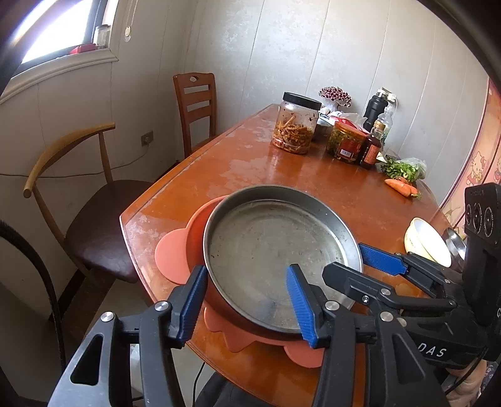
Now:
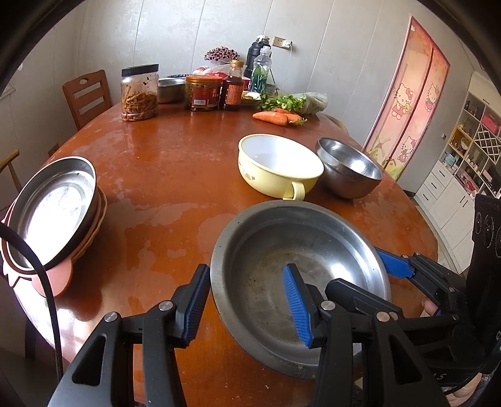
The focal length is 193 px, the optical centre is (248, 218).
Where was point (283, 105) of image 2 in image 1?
[405, 175]
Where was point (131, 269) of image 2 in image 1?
hidden
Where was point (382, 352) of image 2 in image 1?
on the gripper
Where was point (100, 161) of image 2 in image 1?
hidden
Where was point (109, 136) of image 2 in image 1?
[271, 162]
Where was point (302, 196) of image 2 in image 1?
hidden
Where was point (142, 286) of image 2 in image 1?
hidden
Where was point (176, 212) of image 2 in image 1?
[378, 276]
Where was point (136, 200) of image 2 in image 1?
hidden
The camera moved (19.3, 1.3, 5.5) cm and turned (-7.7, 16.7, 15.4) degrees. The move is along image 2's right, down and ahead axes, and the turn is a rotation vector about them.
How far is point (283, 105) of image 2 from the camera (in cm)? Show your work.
Same point in image 1: (405, 175)
Lens distortion: too large to triangulate
Estimated depth ≈ 49.1 cm
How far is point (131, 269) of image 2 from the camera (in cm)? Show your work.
Same point in image 1: hidden, so can't triangulate
Estimated depth ≈ 14.3 cm
